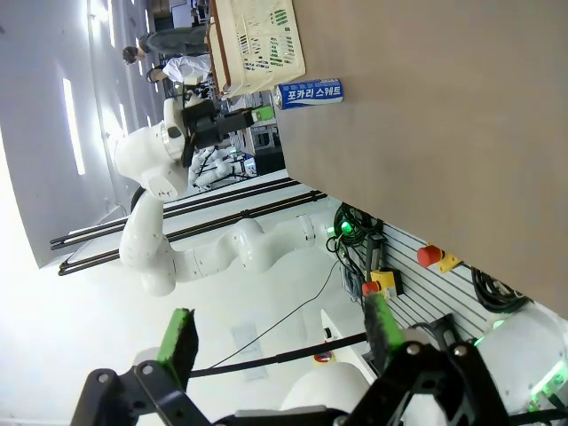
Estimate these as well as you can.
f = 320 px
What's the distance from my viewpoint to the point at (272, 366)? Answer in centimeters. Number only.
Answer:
236.3
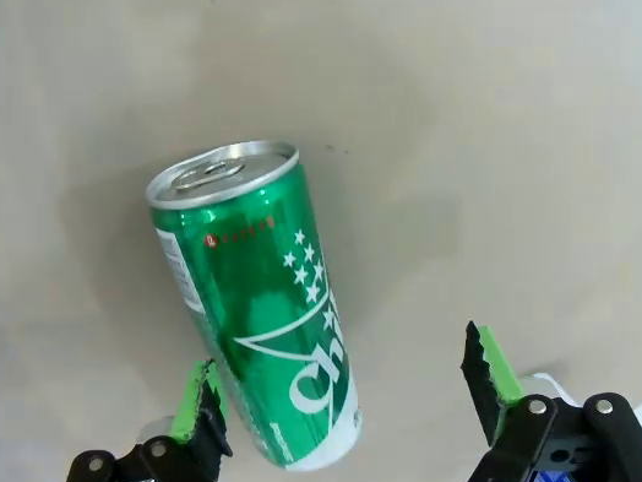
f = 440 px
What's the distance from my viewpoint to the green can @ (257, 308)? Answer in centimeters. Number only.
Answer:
13.8
